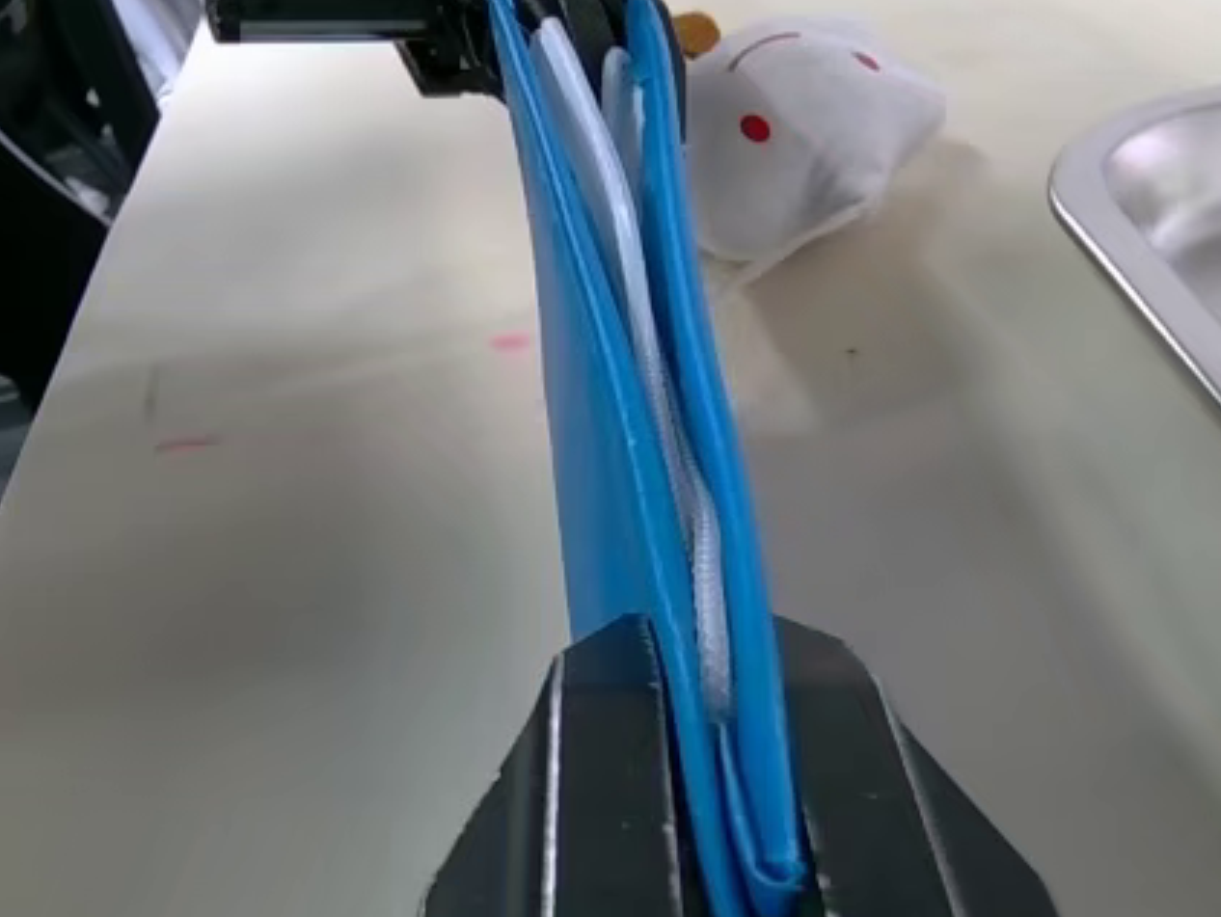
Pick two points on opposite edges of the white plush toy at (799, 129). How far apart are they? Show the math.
True size ~ 4.9 cm
Endpoints: (745, 30), (850, 221)
Size in pixels = sqrt((850 - 745)**2 + (221 - 30)**2) = 218 px
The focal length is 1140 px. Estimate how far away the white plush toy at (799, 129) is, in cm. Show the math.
Distance from the camera = focal length * true size / size in pixels = 1140 * 4.9 / 218 = 25.6 cm
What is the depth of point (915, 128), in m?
0.256
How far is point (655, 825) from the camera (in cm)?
6.3
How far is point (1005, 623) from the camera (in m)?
0.185
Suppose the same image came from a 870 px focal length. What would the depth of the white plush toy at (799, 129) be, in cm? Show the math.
Distance from the camera = focal length * true size / size in pixels = 870 * 4.9 / 218 = 19.6 cm
